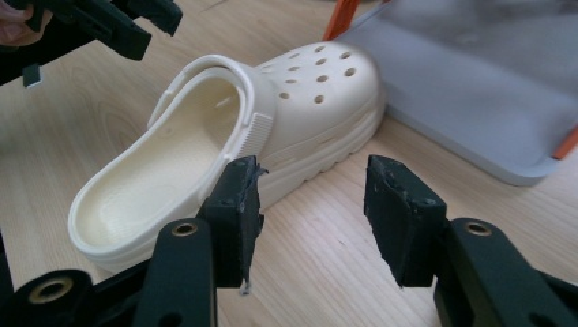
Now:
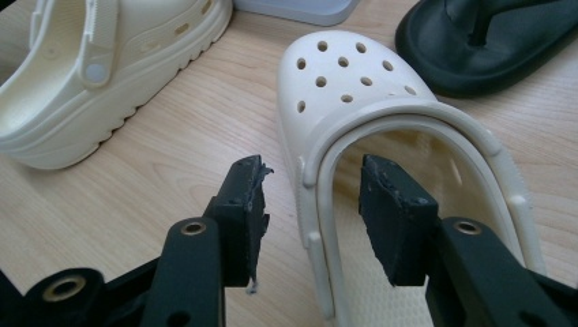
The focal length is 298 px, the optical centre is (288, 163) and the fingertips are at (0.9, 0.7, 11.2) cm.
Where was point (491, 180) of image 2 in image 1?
out of view
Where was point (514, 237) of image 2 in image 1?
out of view
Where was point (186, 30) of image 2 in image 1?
[328, 141]
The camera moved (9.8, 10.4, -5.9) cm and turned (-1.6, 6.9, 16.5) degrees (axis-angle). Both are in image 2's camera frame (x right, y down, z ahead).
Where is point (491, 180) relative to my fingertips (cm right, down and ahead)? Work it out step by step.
Match in image 1: out of view, so can't triangulate
Depth: about 10.3 cm
Right of the camera = (x - centre x) * depth / focal length = (491 - 288) * 10.3 / 298 = 7.0 cm
Down from the camera = (y - centre y) * depth / focal length = (180 - 163) * 10.3 / 298 = 0.6 cm
From the fingertips = (right, down, depth) - fingertips = (7.0, 0.6, 10.3) - (0.9, 0.7, 11.2) = (6.1, -0.1, -0.9) cm
Is that point where the fingertips would close? no
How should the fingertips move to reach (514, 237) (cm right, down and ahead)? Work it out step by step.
Match in image 1: out of view, so can't triangulate
Depth: about 10.3 cm
Right of the camera = (x - centre x) * depth / focal length = (514 - 288) * 10.3 / 298 = 7.8 cm
Down from the camera = (y - centre y) * depth / focal length = (237 - 163) * 10.3 / 298 = 2.6 cm
From the fingertips = (right, down, depth) - fingertips = (7.8, 2.6, 10.3) - (0.9, 0.7, 11.2) = (6.9, 1.9, -0.9) cm
Is that point where the fingertips would close? no
